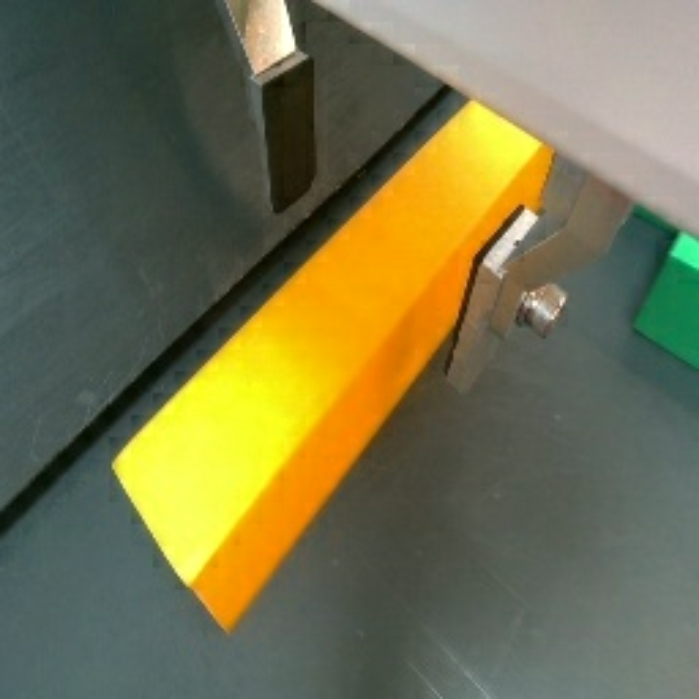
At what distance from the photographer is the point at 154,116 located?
0.170m

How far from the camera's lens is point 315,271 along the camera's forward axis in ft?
0.478

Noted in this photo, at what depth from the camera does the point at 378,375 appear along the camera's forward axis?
0.137 metres

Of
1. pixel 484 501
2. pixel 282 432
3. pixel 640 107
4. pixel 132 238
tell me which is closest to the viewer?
pixel 640 107

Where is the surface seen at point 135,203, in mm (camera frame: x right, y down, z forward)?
(-80, -44, 165)

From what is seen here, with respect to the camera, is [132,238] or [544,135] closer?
[544,135]

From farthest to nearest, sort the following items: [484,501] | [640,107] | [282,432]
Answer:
[484,501], [282,432], [640,107]

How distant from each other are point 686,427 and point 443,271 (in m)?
0.096

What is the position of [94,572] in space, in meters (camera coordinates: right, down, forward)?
(-0.081, 0.054, 0.139)

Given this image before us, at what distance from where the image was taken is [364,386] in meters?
0.133

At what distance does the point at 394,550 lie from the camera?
13.6cm

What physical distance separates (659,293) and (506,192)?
0.062 meters

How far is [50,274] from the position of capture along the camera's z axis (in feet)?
0.493

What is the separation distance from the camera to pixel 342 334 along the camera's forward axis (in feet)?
0.433

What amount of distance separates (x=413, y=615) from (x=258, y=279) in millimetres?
125

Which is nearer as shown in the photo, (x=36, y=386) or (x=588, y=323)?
(x=36, y=386)

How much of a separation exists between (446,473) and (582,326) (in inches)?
3.08

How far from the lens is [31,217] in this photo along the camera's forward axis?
0.484ft

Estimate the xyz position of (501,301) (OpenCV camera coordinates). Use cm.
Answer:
(4.2, -1.0, 11.2)

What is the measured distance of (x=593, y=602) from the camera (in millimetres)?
125

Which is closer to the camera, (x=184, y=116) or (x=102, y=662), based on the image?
(x=102, y=662)

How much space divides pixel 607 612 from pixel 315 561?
8.7cm

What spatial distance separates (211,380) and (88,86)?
0.337 feet
